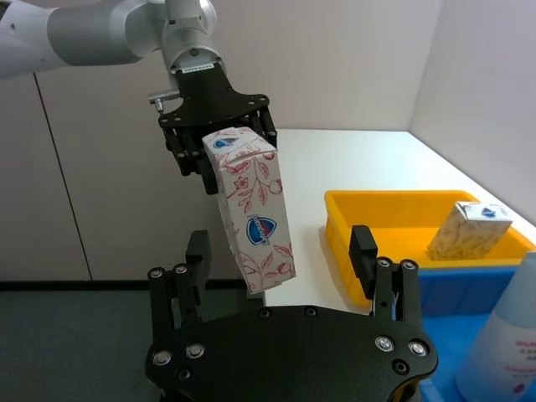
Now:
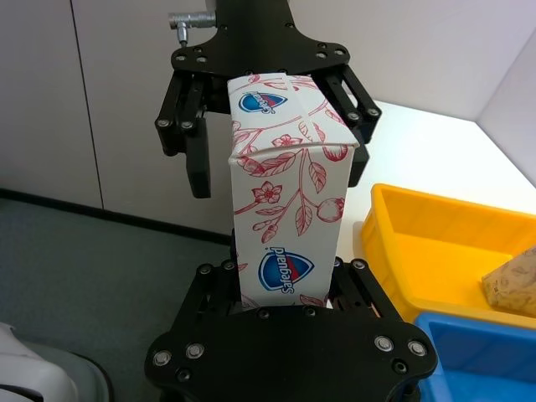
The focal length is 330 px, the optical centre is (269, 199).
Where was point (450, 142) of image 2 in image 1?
[388, 151]
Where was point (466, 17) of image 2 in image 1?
[373, 52]
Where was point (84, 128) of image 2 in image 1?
[64, 205]
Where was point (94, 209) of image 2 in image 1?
[82, 282]
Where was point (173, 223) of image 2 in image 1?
hidden
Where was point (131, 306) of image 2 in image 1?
[135, 366]
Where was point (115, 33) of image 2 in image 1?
[84, 117]
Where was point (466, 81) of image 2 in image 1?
[389, 100]
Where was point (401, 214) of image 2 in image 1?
[353, 212]
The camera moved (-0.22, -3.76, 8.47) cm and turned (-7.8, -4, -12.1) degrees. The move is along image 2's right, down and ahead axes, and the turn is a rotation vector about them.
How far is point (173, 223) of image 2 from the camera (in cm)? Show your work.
In image 1: hidden, so can't triangulate
Depth ≈ 111.5 cm
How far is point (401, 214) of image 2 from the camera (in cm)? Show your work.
In image 1: (353, 212)
Lens distortion: small
Corrected for the turn = (353, 212) rotated by (7.8, 4, 12.1) degrees = (378, 187)
Shift in y = 187 - 214 = -27 px
Pixels from centre = 187 - 199 = -12 px
Depth = (focal length × move down - pixels from centre × move ahead) / shift = (330 × (-3.76) - (-12) × 8.47) / (-27) = (-1240.8 - (-101.64)) / (-27) = -1139.16 / (-27) = 42.2 cm
